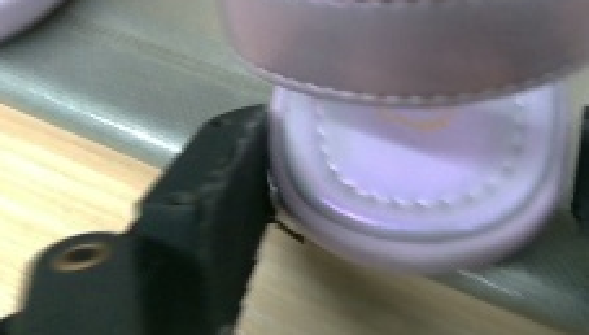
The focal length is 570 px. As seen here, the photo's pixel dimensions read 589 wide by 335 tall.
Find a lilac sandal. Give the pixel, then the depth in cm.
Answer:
(416, 35), 6.0 cm

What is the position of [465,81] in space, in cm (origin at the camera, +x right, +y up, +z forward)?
(2.0, 1.0, 6.3)

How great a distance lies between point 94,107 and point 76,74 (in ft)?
0.04

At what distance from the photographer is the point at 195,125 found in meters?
0.12

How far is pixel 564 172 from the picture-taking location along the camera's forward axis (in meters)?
0.09

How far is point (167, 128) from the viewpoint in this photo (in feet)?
0.41

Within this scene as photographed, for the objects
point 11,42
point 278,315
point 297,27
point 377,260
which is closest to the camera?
point 297,27

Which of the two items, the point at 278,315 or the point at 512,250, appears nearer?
the point at 512,250

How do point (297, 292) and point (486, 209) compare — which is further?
point (297, 292)

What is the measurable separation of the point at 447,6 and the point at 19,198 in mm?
110

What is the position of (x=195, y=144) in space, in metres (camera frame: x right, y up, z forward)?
(-0.014, 0.004, 0.086)

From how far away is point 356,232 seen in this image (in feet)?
0.28

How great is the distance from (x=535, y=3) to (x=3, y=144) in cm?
12.5

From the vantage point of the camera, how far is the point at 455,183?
0.09 meters

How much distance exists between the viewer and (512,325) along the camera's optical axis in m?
0.10

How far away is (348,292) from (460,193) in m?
0.04

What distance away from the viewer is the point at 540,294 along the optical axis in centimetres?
9.8

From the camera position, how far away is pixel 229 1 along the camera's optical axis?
0.07 meters
